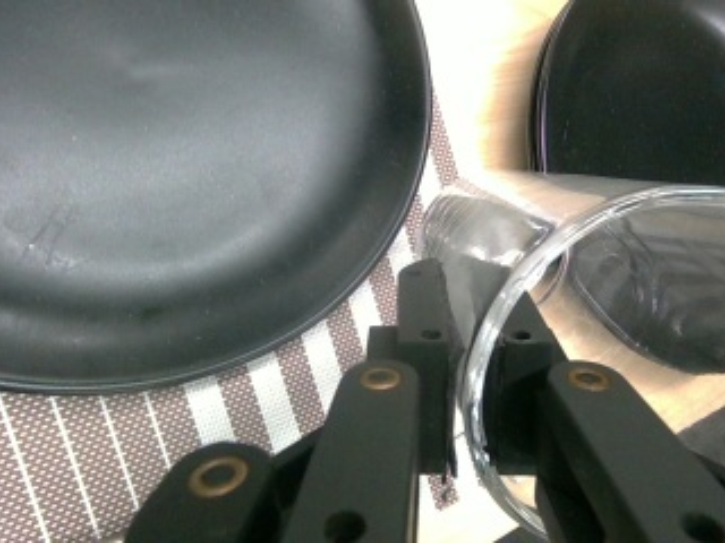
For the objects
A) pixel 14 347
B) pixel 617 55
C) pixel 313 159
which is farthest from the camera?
pixel 617 55

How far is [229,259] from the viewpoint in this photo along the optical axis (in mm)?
180

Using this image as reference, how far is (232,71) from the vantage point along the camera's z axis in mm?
187

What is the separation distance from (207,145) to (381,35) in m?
0.082

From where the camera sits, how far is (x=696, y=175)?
0.267 m

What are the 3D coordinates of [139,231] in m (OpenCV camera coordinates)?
(-0.075, -0.013, 0.172)

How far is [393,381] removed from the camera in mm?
74

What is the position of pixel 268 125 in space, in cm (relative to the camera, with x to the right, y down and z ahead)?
(-3.5, -5.5, 19.0)

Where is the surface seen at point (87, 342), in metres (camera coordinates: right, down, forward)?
(-0.083, 0.022, 0.156)

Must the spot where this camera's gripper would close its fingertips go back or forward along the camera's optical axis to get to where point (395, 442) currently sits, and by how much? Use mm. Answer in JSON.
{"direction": "back", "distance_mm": 52}

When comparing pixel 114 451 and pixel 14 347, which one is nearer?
pixel 14 347

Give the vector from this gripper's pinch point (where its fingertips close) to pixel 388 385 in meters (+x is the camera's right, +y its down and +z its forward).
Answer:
(-0.016, 0.009, -0.040)

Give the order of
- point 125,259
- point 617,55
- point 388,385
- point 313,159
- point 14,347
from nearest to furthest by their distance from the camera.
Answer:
point 388,385, point 14,347, point 125,259, point 313,159, point 617,55

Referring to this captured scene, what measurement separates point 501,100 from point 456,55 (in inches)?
1.23

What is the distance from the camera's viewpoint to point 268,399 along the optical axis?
192 millimetres

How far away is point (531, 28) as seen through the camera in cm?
24.7

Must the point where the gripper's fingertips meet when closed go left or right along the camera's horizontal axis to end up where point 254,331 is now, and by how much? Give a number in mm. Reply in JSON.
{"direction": "left", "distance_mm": 55}

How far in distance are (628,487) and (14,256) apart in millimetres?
175

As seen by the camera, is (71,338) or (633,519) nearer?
(633,519)

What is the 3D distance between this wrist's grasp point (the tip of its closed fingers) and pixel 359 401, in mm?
49

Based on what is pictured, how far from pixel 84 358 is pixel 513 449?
0.130 m

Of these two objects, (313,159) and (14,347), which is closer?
(14,347)

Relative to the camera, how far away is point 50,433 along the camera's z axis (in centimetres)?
16.8

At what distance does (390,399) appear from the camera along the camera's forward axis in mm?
69

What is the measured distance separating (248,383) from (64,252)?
2.95 inches

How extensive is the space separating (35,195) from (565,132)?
0.212 metres

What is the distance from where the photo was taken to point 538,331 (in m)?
0.080
